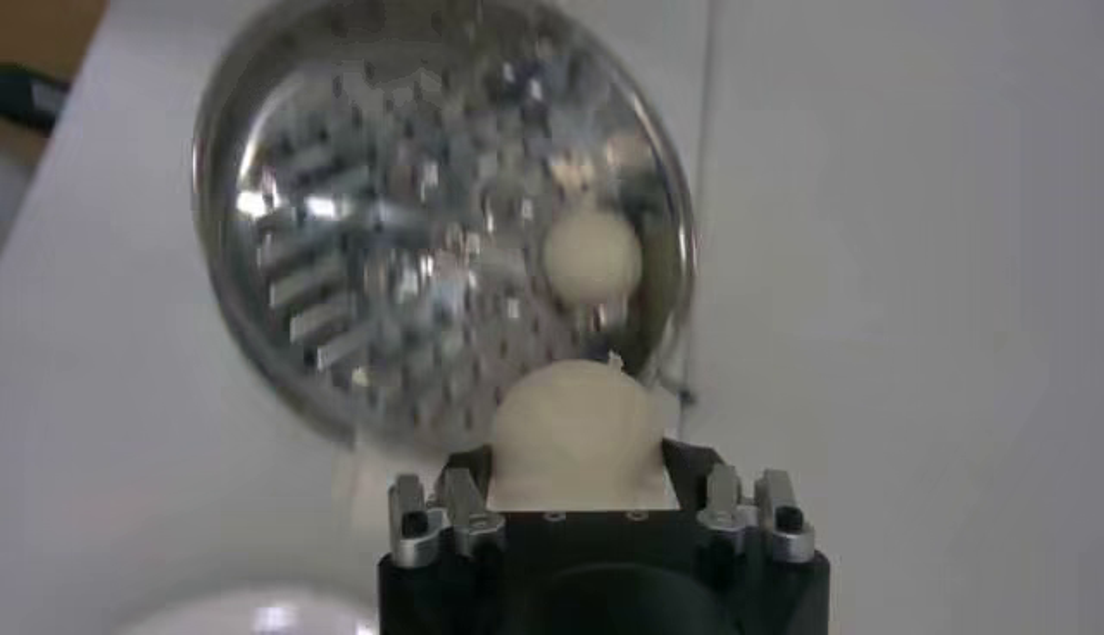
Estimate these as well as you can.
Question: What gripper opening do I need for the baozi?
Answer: approximately 6.9 cm

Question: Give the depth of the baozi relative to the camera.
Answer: approximately 40.1 cm

